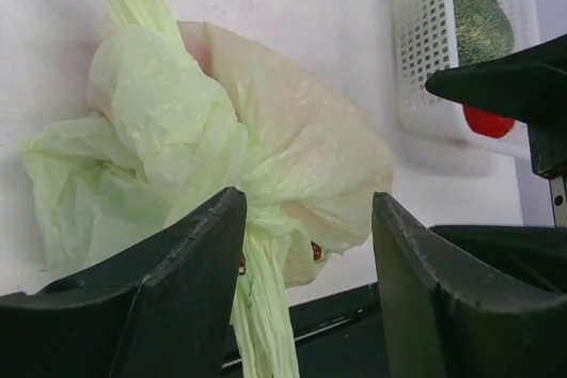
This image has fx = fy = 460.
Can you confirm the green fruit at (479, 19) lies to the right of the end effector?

yes

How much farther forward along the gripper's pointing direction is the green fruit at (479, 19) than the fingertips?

36.4 centimetres

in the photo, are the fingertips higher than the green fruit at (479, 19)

no

